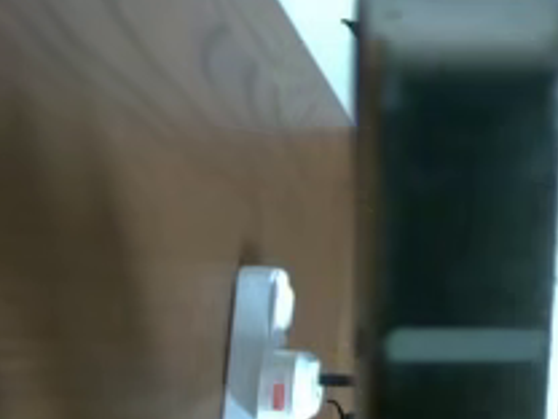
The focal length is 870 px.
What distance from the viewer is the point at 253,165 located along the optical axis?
0.649 meters

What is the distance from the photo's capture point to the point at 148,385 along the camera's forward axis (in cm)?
48.5

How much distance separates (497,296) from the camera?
5.8 centimetres

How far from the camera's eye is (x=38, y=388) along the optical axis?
37.6 centimetres

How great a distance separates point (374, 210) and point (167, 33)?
1.436 feet

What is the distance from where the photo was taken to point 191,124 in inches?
20.50

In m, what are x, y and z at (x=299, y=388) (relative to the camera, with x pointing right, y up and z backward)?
(0.016, -0.119, -0.595)

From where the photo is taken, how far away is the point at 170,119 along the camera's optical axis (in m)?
0.488

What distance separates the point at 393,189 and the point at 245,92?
22.54 inches

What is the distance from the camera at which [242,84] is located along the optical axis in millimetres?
615

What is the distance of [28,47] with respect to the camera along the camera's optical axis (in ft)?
1.142

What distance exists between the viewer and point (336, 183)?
973 millimetres

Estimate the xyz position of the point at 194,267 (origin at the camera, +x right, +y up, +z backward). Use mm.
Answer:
(-47, -34, -542)

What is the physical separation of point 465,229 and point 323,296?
89.2 centimetres

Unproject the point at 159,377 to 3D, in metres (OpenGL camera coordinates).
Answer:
(-0.062, -0.091, -0.501)

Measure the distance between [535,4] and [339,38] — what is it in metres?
0.726

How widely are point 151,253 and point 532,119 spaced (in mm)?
430
